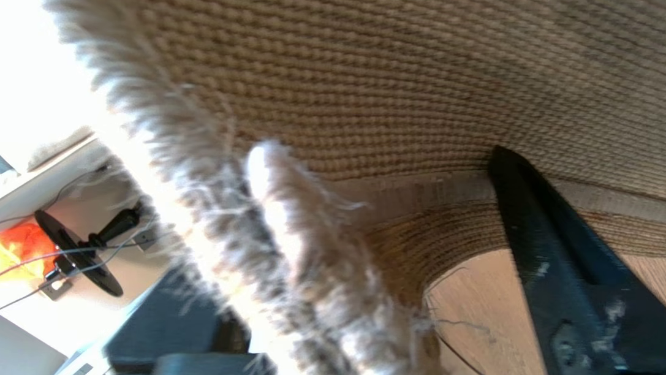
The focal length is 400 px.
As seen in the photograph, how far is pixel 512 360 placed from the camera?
0.787 m

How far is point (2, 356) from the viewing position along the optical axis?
1.155m

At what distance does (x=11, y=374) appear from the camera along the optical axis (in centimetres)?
114.1

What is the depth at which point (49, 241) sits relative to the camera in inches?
63.72

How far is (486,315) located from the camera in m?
0.740

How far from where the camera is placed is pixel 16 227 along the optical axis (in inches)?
62.69

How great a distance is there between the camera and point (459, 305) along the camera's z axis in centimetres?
79.6

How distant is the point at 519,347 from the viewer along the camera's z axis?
2.407ft
